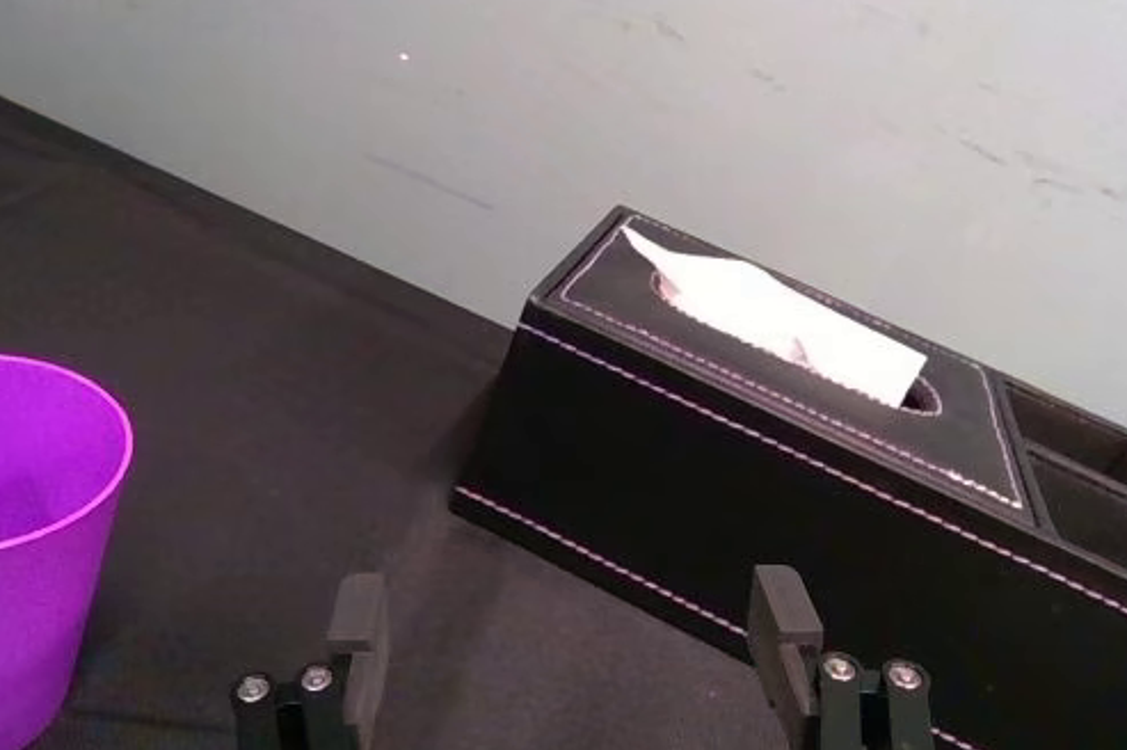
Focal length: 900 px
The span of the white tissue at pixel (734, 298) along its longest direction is 4.3 inches.
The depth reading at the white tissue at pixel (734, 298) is 13.1 inches.
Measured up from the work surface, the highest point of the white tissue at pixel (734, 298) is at 4.3 inches.
